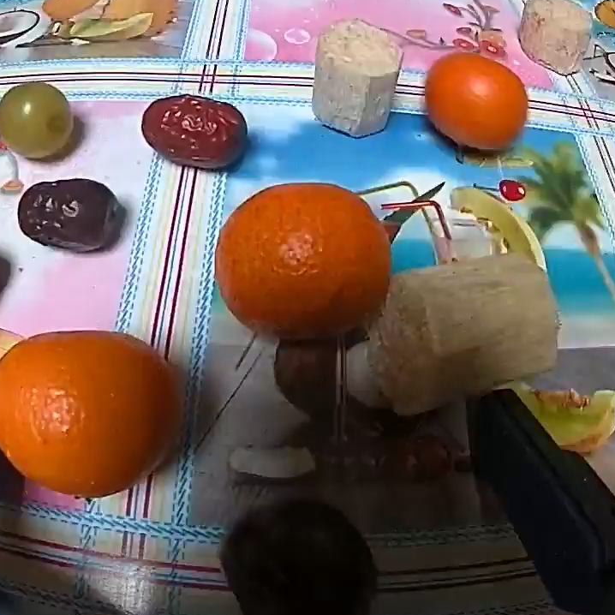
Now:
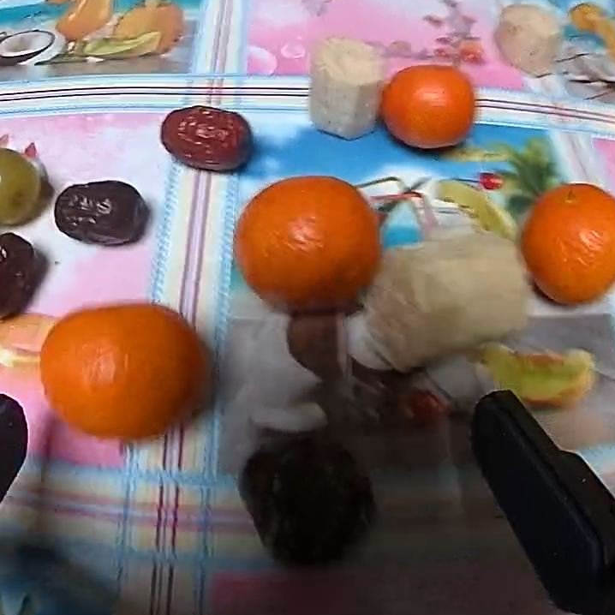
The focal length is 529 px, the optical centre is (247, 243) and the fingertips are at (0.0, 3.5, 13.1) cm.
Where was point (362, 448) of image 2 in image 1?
[355, 502]
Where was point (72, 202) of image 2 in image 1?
[36, 203]
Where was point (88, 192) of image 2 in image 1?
[54, 192]
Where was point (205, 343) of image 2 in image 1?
[179, 371]
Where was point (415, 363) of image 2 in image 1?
[423, 408]
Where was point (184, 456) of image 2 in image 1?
[151, 502]
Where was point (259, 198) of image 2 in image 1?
[245, 207]
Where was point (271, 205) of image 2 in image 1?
[259, 219]
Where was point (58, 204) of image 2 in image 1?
[22, 204]
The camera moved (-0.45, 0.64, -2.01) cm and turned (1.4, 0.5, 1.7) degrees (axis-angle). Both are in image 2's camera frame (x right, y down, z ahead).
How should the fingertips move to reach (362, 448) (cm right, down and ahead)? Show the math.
In image 1: (355, 502)
Lens distortion: too large to triangulate
Depth by eye ≈ 12.1 cm
Right of the camera ≈ 2.8 cm
Down from the camera ≈ 5.0 cm
From the fingertips = (right, down, depth) − fingertips = (2.8, 5.0, 12.1) − (0.0, 3.5, 13.1) = (2.8, 1.5, -1.0) cm
Between the fingers? maybe
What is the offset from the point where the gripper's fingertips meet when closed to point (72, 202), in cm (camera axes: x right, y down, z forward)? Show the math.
In image 1: (36, 203)
Lens distortion: too large to triangulate
Depth by eye ≈ 15.0 cm
Right of the camera ≈ -5.2 cm
Down from the camera ≈ -1.2 cm
From the fingertips = (right, down, depth) − fingertips = (-5.2, -1.2, 15.0) − (0.0, 3.5, 13.1) = (-5.2, -4.7, 1.9) cm
Between the fingers? no
